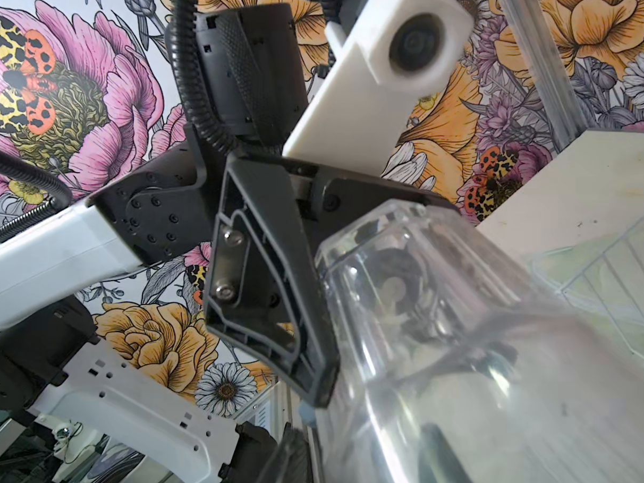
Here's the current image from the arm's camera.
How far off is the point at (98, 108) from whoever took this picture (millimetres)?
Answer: 607 mm
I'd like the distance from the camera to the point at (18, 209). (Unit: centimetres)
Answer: 63.8 cm
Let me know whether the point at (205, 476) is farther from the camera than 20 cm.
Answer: yes
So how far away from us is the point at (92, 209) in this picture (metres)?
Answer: 0.241 m
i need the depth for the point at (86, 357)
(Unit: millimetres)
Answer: 381 mm
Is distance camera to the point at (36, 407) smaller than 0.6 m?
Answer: yes
